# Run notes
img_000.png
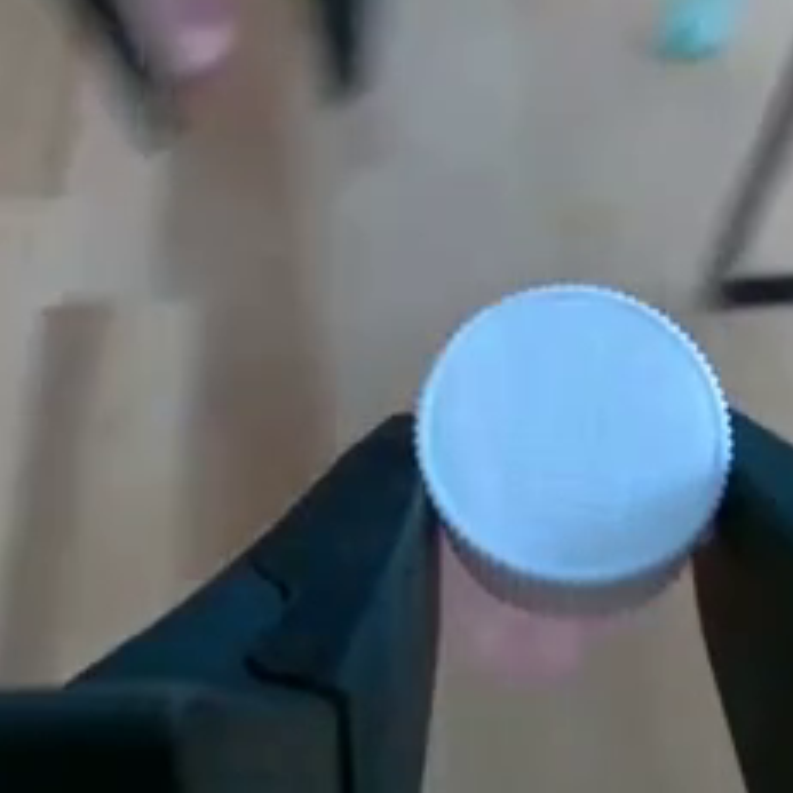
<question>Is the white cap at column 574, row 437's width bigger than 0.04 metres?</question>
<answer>No.</answer>
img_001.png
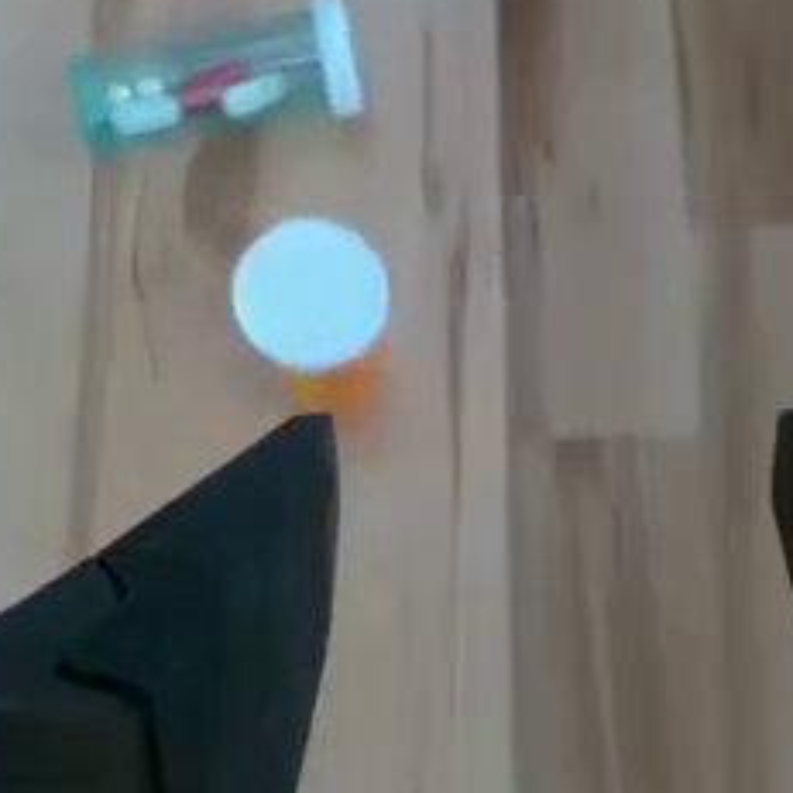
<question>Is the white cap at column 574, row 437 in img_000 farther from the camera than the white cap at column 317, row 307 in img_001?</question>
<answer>No.</answer>
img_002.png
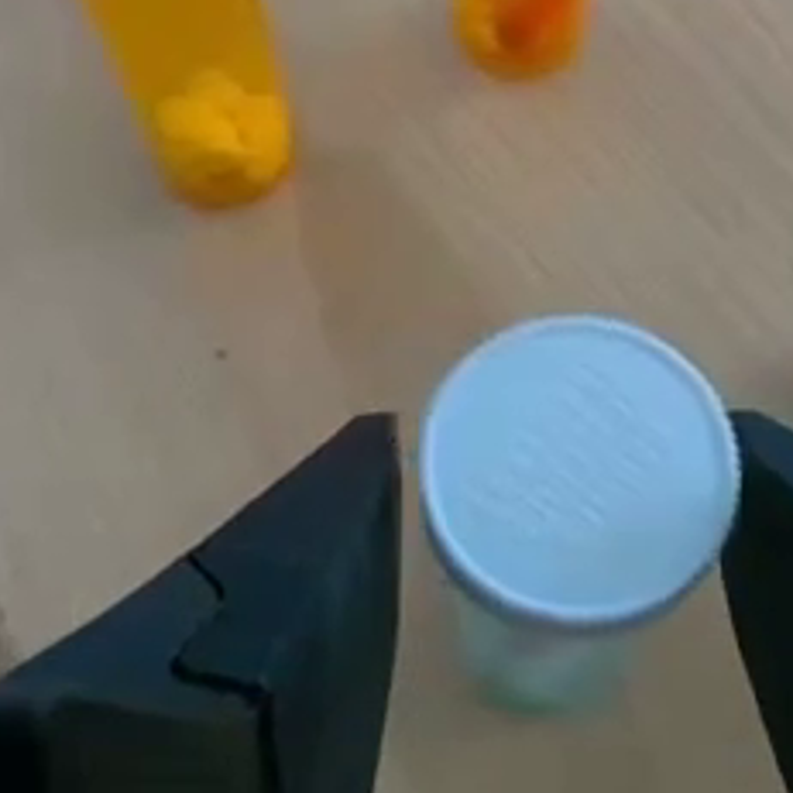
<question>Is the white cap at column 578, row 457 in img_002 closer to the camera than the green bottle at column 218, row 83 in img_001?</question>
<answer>Yes.</answer>
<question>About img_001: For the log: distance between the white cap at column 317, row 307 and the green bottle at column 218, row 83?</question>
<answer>Approximately 0.090 metres.</answer>
